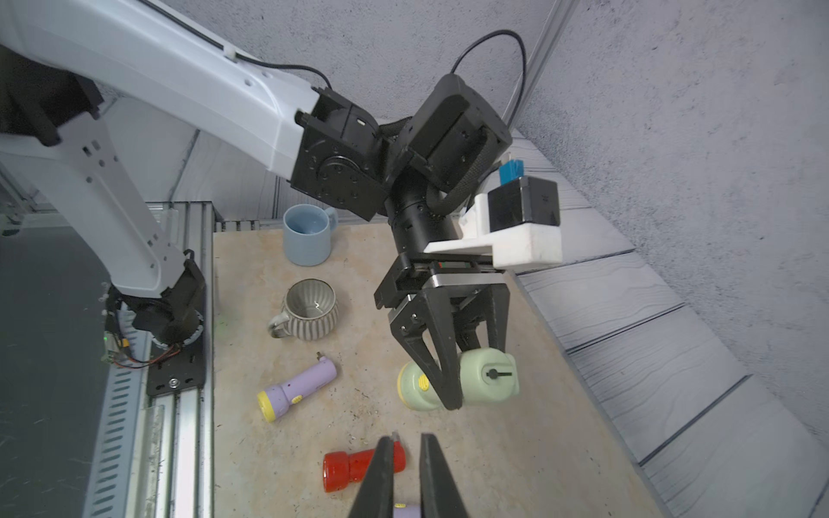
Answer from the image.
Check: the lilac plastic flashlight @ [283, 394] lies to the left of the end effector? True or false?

True.

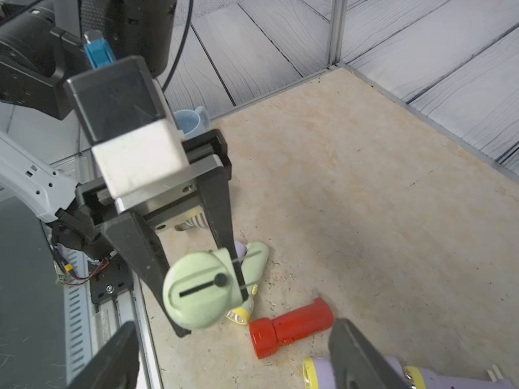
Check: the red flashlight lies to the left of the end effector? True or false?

False.

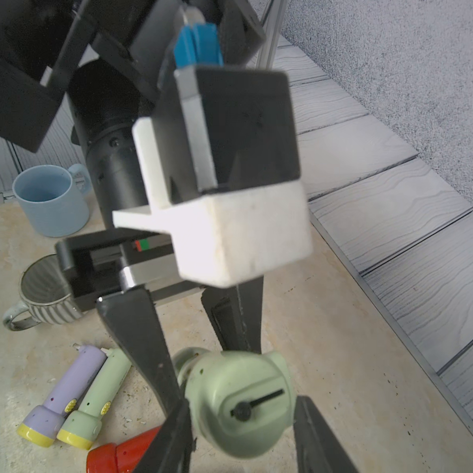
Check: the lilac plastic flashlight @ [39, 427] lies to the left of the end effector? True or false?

True.

